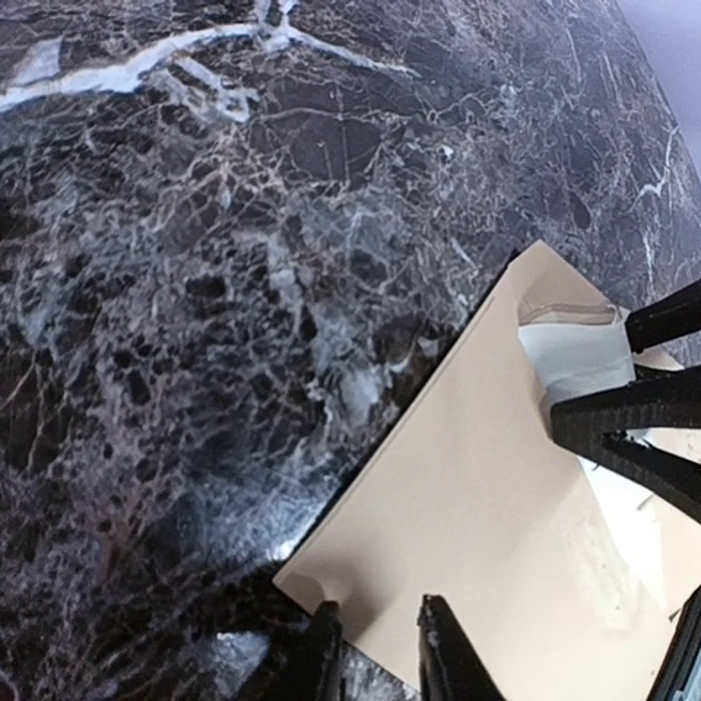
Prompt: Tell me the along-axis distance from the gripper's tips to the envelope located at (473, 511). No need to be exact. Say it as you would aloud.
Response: three centimetres

